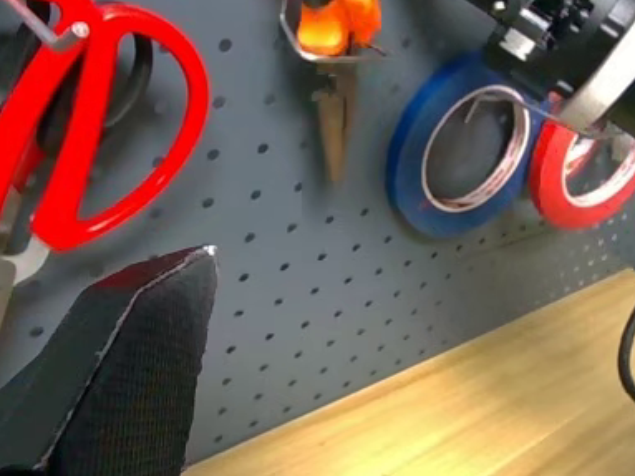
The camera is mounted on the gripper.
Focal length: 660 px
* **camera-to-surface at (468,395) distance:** 46.2 cm
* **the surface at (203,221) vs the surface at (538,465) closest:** The surface at (203,221)
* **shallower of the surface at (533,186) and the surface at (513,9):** The surface at (513,9)
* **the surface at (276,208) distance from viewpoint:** 33.0 cm
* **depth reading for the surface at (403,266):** 42.5 cm
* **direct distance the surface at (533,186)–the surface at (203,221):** 21.5 cm
